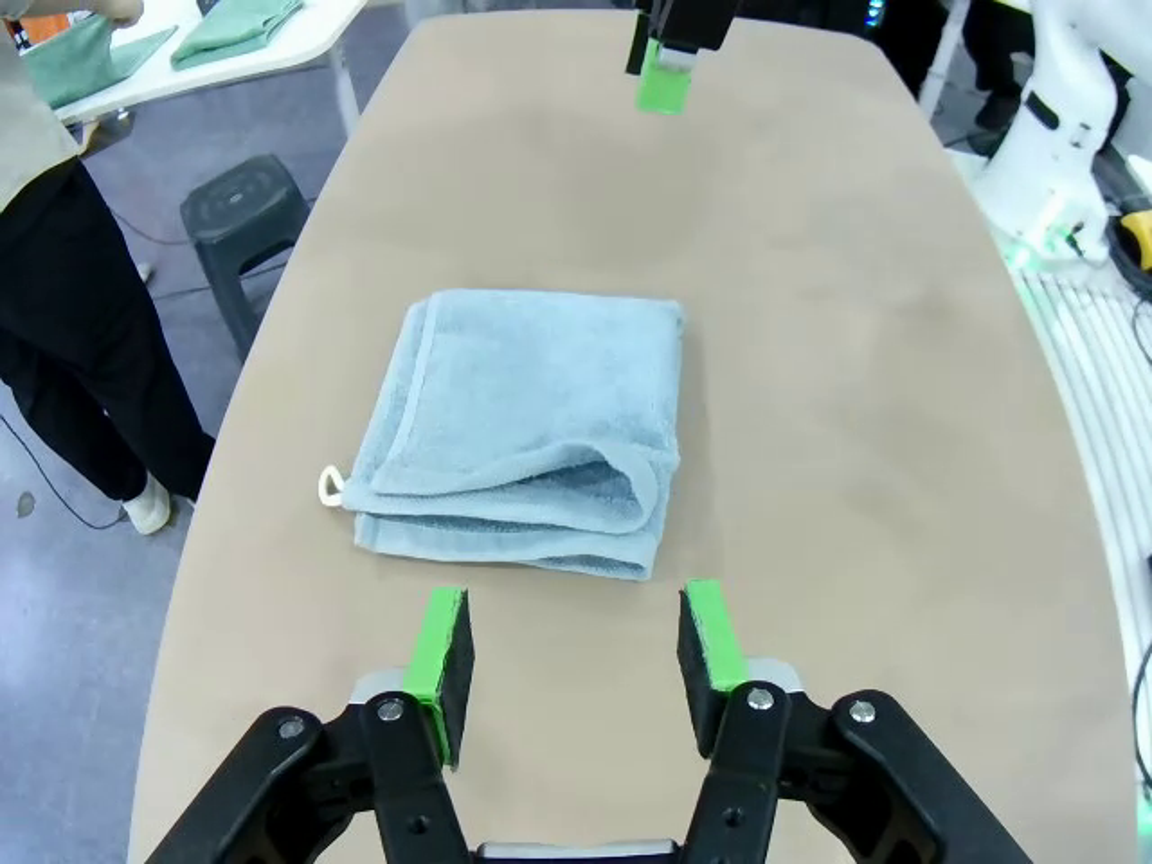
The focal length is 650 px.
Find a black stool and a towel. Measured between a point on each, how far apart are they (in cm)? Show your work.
Black stool: at (243, 200), depth ~ 124.5 cm
Towel: at (524, 431), depth ~ 38.3 cm
Offset in the image plane ~ 87.5 cm
Depth offset = 124.5 - 38.3 = 86.2 cm
Straight-line distance = sqrt(offset in the image plane**2 + depth offset**2) = sqrt(87.5**2 + 86.2**2) = 122.8 cm
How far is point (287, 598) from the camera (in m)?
0.335
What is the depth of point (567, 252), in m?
0.463
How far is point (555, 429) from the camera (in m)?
0.384
